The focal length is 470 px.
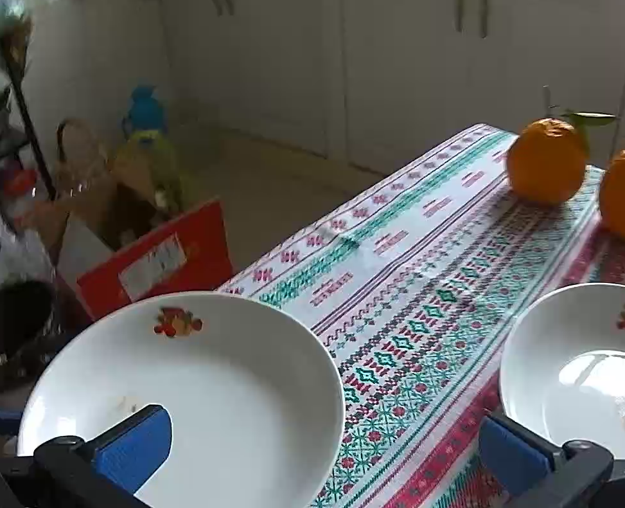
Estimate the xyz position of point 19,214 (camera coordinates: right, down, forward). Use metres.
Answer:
(-0.870, -0.137, 1.232)

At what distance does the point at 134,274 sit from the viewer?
2.631 ft

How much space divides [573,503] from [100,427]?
26.6cm

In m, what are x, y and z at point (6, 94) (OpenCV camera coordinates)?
(-0.907, -0.498, 1.160)

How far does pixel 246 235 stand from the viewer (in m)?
1.393

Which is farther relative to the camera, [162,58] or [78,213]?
[162,58]

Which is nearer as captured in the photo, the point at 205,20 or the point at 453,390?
the point at 453,390

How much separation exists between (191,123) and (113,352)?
1.665m

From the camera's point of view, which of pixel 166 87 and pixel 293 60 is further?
pixel 166 87

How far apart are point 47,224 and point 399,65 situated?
0.939m

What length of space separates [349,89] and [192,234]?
70.9 centimetres

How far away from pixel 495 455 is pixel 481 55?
3.590 feet

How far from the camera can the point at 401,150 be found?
4.310 feet

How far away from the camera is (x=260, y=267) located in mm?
369

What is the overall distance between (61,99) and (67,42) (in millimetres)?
203

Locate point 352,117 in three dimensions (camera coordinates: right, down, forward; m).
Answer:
(0.114, -0.401, 1.368)

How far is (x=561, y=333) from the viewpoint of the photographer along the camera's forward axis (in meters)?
0.275

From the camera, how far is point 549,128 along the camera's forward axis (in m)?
0.386

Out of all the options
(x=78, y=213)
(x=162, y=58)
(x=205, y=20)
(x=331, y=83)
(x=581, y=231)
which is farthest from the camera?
(x=162, y=58)

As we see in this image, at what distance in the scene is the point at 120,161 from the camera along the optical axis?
1.235m

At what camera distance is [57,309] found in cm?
79.0

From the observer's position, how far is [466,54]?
1032 millimetres

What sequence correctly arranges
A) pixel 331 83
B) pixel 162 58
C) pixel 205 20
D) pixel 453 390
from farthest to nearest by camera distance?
pixel 162 58, pixel 205 20, pixel 331 83, pixel 453 390
